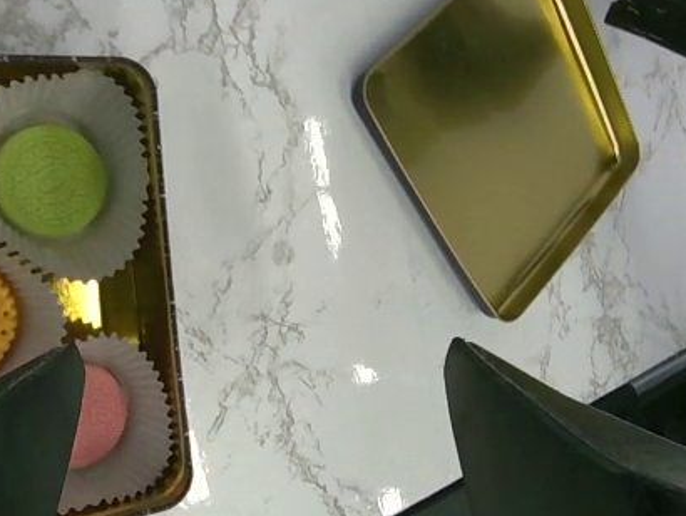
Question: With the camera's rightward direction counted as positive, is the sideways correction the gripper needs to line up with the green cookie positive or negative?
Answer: negative

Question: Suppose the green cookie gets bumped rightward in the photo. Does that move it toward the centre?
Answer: yes

